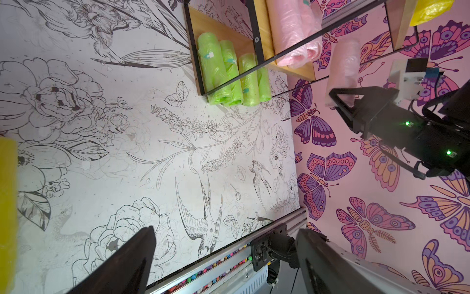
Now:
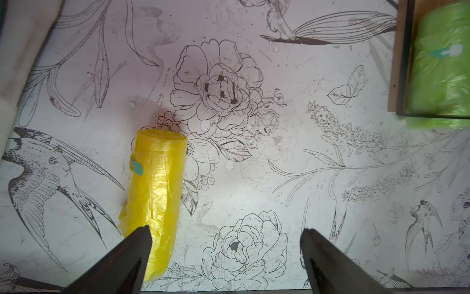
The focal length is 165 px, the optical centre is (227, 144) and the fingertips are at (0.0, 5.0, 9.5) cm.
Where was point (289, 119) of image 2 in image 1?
[138, 119]
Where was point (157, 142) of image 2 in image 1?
out of view
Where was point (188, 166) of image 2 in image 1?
[28, 176]
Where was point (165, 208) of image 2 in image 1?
out of view
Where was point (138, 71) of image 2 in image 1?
out of view
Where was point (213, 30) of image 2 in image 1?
[37, 51]
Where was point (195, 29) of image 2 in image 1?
[12, 48]
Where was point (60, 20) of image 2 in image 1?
out of view
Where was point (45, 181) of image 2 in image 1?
out of view
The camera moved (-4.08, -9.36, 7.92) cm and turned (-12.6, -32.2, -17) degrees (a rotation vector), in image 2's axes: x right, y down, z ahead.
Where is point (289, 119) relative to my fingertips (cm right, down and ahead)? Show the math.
Same point in image 1: (138, 119)
Lens distortion: small
Without the rotation = (138, 119) rotated by (12.6, 32.2, 17) degrees = (251, 74)
Shift in y = 74 − 119 = -45 px
Pixels from centre = 74 − 144 = -70 px
Depth = (focal length × move down − pixels from centre × move ahead) ÷ shift = (165 × (-9.36) − (-70) × 7.92) ÷ (-45) = (-1544.4 − (-554.4)) ÷ (-45) = -990 ÷ (-45) = 22.0 cm
Right of the camera ≈ 8.3 cm
Down from the camera ≈ -3.0 cm
Offset = (right, down, depth) − fingertips = (8.3, -3.0, 22.0) − (0.0, 5.0, 9.5) = (8.3, -8.0, 12.5) cm
Is that point where the fingertips would close? no
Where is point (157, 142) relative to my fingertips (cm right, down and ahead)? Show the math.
Same point in image 1: out of view, so can't triangulate
Depth ≈ 14.3 cm
Right of the camera = (x − centre x) × depth ÷ focal length = (157 − 227) × 14.3 ÷ 165 = -6.1 cm
Down from the camera = (y − centre y) × depth ÷ focal length = (142 − 144) × 14.3 ÷ 165 = -0.2 cm
Offset = (right, down, depth) − fingertips = (-6.1, -0.2, 14.3) − (0.0, 5.0, 9.5) = (-6.1, -5.2, 4.8) cm
Is that point where the fingertips would close? no
